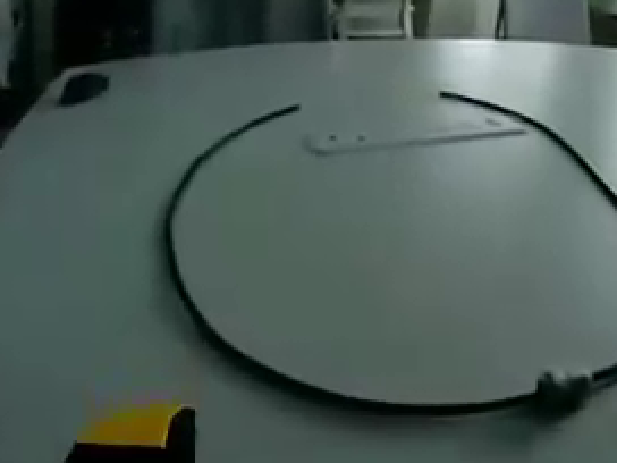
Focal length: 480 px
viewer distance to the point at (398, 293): 34.0 cm
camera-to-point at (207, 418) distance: 26.0 cm
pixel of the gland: (563, 386)
